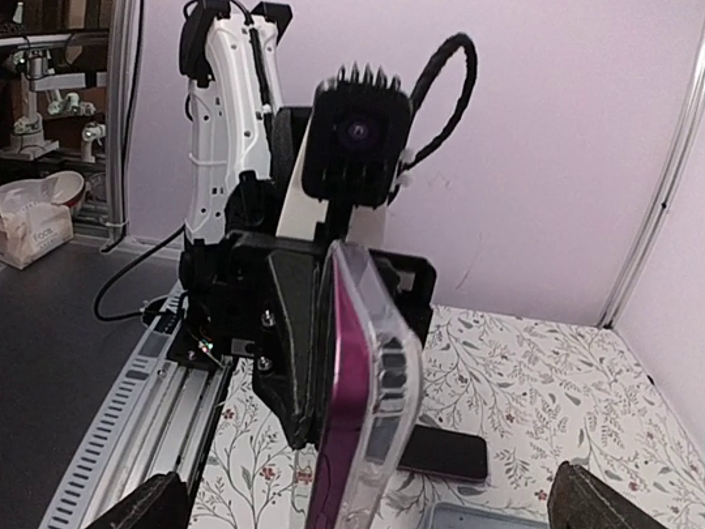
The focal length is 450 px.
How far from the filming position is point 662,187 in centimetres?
72.1

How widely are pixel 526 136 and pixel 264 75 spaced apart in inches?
20.23

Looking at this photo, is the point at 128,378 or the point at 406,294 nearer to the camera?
the point at 406,294

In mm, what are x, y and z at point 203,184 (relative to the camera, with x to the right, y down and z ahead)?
(-172, -92, 488)

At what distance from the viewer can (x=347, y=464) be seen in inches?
3.60

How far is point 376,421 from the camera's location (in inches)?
3.47

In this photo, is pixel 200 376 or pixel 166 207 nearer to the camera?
pixel 200 376

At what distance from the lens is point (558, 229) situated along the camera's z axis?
783mm

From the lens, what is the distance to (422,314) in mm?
207

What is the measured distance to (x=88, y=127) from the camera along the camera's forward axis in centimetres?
102.8

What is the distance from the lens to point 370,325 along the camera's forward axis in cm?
9.5

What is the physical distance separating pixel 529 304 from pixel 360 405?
0.86m

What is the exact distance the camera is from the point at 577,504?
0.08 metres

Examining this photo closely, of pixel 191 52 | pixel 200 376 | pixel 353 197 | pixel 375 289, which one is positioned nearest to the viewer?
pixel 375 289

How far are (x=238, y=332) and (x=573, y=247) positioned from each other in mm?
774

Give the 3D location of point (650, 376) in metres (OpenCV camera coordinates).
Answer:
(0.567, 0.211, 0.696)

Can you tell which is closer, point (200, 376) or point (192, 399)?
point (192, 399)

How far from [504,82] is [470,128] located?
9.8 cm

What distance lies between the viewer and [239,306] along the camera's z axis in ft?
0.65

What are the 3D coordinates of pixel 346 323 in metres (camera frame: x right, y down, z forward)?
(-0.001, 0.013, 0.097)

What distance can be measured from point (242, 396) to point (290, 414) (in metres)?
0.41

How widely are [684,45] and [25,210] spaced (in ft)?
4.03

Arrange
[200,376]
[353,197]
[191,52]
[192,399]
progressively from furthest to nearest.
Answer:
1. [200,376]
2. [192,399]
3. [191,52]
4. [353,197]
